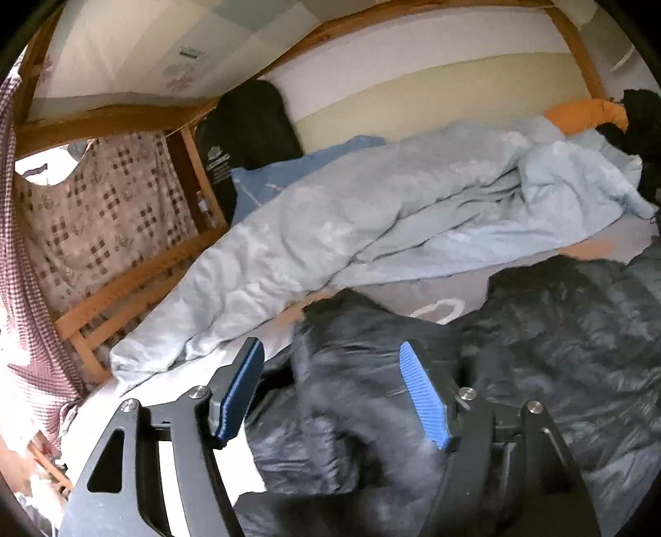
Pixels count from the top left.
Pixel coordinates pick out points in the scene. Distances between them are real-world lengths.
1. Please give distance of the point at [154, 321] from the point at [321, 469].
58.7 cm
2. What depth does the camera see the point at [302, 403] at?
18.2 cm
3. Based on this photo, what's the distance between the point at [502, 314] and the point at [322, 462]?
22.6 cm
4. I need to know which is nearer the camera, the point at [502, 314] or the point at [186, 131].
the point at [502, 314]
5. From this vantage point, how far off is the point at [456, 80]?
66.1 cm
